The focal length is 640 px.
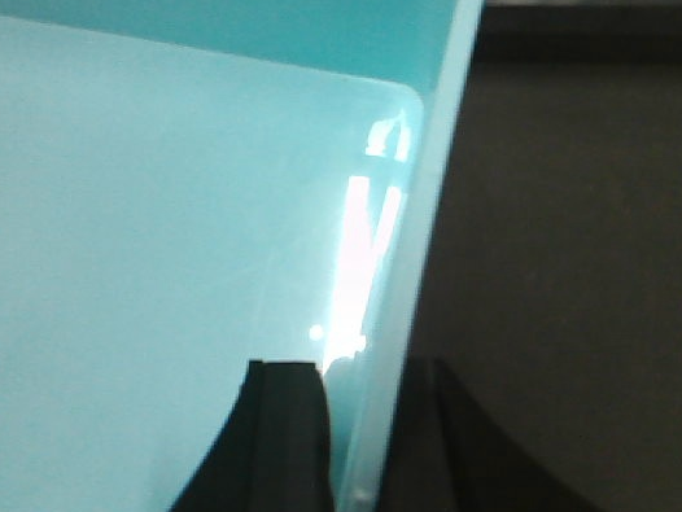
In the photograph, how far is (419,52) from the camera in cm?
17.9

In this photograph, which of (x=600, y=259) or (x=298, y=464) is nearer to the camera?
(x=298, y=464)

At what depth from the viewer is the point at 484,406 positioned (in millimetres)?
500

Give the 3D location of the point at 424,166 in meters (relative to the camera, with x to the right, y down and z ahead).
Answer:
(0.015, -0.016, 0.114)

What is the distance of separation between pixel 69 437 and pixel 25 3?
140 millimetres

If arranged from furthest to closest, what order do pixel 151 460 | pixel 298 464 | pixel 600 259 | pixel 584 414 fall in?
pixel 600 259
pixel 584 414
pixel 151 460
pixel 298 464

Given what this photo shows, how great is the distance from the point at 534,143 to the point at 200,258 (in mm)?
571

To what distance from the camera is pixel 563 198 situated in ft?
2.080

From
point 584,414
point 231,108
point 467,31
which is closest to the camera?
point 467,31

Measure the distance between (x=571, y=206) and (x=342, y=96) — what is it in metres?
0.474

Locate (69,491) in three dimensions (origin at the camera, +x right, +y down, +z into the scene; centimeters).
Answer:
(-7.5, 6.6, 18.2)

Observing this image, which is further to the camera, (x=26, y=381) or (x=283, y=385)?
(x=26, y=381)

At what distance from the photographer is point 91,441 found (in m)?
0.185

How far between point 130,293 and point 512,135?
591mm

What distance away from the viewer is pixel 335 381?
174 millimetres

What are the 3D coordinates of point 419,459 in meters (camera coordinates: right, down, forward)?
(0.010, 0.027, 0.087)

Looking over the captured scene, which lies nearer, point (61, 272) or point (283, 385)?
point (283, 385)

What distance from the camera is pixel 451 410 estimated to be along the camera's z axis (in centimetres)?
9.4

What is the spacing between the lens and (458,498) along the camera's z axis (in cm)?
8.0

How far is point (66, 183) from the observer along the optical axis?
20.5 centimetres

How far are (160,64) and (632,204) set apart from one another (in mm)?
528

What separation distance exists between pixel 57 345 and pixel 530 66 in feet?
2.324

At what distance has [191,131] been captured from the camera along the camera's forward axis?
20.8 centimetres
